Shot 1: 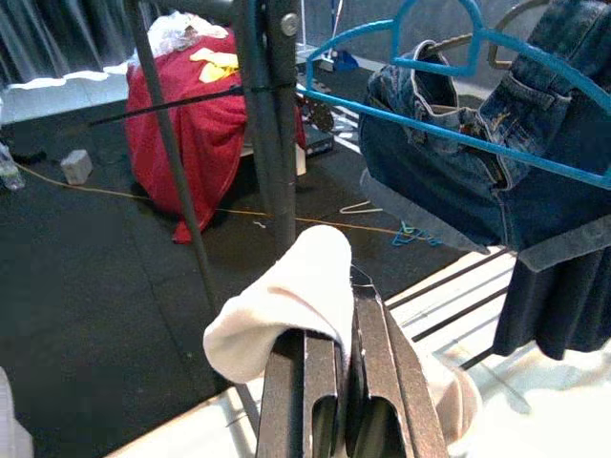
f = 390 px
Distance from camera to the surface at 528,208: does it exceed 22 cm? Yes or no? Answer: yes
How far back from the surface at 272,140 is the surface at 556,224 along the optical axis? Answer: approximately 17.1 cm
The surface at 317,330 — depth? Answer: approximately 7.2 cm
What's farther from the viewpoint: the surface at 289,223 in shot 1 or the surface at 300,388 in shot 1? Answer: the surface at 289,223 in shot 1
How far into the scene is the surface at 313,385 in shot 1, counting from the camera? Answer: approximately 6.6 cm
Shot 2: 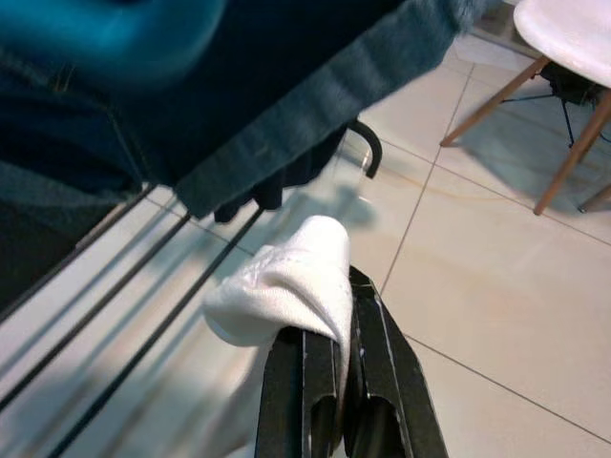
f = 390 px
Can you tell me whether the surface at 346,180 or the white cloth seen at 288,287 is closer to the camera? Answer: the white cloth seen at 288,287
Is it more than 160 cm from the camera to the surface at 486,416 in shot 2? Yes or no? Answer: no
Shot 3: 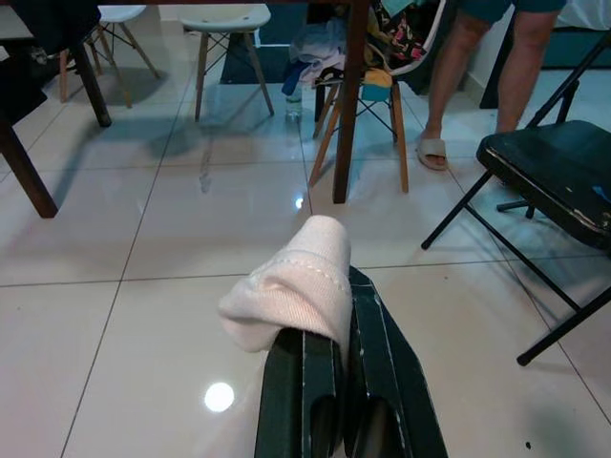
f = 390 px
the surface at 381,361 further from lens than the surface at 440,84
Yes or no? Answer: no
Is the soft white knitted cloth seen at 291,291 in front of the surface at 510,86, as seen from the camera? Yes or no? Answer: yes
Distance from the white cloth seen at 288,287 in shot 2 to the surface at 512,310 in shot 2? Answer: approximately 97.6 cm
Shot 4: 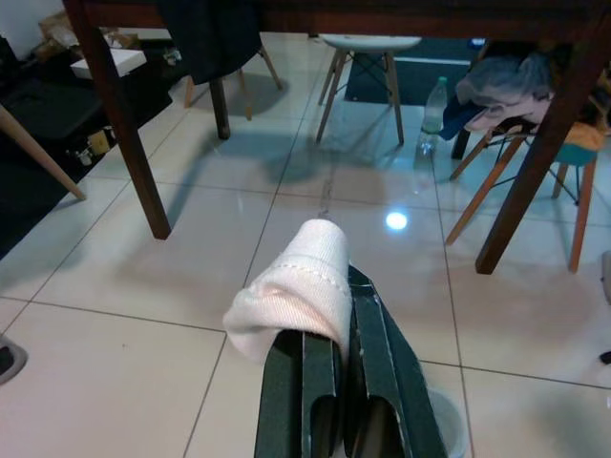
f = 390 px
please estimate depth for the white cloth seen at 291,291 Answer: approximately 7.4 cm
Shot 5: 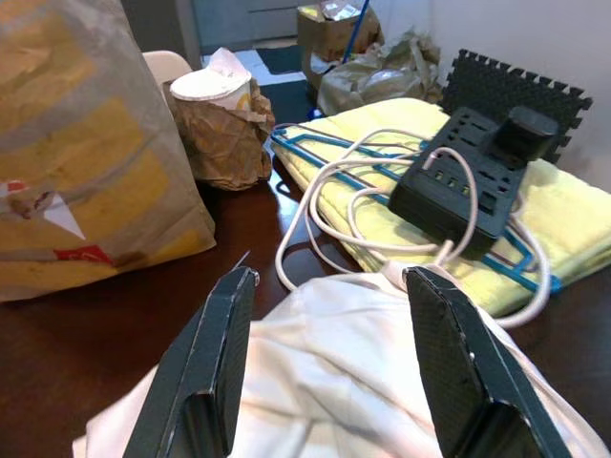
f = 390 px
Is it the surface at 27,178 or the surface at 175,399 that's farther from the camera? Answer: the surface at 27,178
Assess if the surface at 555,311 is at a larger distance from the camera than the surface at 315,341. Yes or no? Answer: yes
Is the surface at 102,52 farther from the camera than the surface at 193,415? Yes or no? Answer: yes
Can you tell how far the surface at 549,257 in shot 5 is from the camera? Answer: approximately 33.5 cm
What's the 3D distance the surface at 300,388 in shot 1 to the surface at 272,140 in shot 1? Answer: approximately 23.2 cm
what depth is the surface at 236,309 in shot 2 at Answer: approximately 7.9 cm
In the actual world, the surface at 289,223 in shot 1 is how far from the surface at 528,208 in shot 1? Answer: approximately 30.0 cm
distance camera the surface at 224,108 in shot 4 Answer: approximately 154.1 cm
